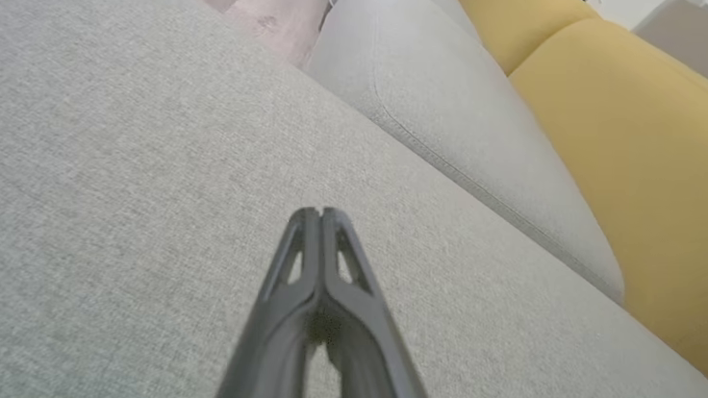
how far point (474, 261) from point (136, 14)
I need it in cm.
around 27.4 cm

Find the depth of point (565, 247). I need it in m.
around 0.697 m

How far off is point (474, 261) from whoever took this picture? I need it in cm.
around 33.2 cm

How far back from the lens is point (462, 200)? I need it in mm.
around 427 mm

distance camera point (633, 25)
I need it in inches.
around 68.7 in

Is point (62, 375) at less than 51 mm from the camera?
no

